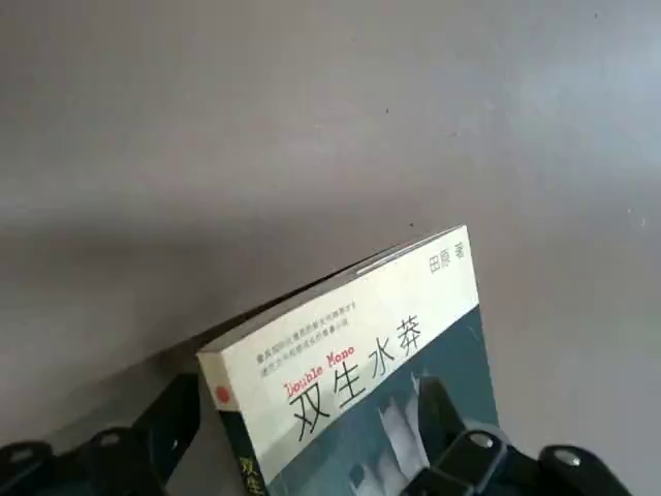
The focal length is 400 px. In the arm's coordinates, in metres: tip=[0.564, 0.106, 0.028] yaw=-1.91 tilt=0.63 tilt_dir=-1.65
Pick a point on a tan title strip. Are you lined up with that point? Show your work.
Tan title strip: at (351, 340)
Going straight down, the gripper lands at: (311, 383)
Offset right in the image ≈ 0.022 m
Offset up in the image ≈ 0.014 m
Image right, in the arm's axes = (cos(yaw), sin(yaw)) = (cos(-1.91), sin(-1.91)) = (-0.333, -0.943)
Image up, in the arm's axes = (-sin(yaw), cos(yaw)) = (0.943, -0.333)
Move = offset right · image right + offset up · image up = 0.022 · (-0.333, -0.943) + 0.014 · (0.943, -0.333) = (0.006, -0.025) m
New position = tip + move = (0.564, 0.106) + (0.006, -0.025) = (0.570, 0.081) m
Distance to move = √(0.006² + (-0.025)²) = 0.026 m
Lined up (within 0.02 m)? 0.026 ≥ 0.02, so no
